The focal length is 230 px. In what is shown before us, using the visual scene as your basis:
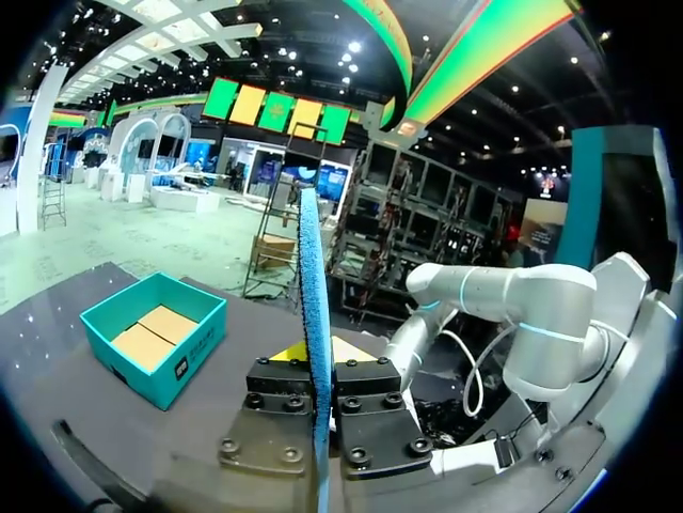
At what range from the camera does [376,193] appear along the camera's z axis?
201.3 centimetres

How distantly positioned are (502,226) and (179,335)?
2.773 metres

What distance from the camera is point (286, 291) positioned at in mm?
2765

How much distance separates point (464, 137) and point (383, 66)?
339.0cm

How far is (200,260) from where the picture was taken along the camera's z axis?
2814mm

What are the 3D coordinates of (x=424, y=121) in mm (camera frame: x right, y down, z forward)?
(2471, -3691, 5053)

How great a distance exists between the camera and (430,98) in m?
4.021

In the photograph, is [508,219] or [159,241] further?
[159,241]

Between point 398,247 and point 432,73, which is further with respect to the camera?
point 432,73

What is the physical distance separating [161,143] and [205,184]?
1925mm

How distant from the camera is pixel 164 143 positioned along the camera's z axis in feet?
14.135

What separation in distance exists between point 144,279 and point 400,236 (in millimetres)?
2132

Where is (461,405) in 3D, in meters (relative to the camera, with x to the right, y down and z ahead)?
(1.038, 1.217, 1.322)

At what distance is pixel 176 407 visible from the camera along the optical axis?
1.115 ft

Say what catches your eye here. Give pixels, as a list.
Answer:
- insole (311, 279)

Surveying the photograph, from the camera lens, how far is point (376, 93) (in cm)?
522.8

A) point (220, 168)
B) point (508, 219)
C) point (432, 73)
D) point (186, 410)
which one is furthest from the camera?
point (220, 168)

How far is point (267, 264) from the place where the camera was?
310.5 cm
